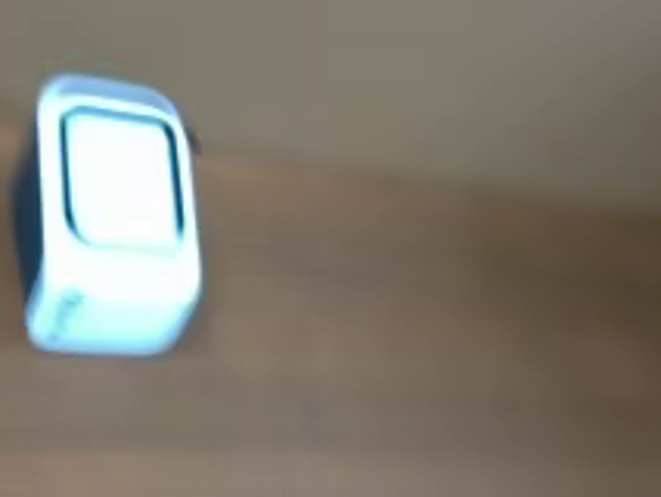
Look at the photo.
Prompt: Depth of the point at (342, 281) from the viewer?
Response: 69.5 centimeters

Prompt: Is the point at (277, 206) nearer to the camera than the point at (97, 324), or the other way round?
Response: The point at (97, 324)

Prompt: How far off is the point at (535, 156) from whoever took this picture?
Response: 85.4 centimeters

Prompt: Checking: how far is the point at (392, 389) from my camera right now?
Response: 65.4 centimeters

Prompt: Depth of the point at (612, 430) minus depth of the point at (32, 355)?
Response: 22.3 centimeters

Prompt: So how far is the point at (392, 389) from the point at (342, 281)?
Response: 8.5 centimeters

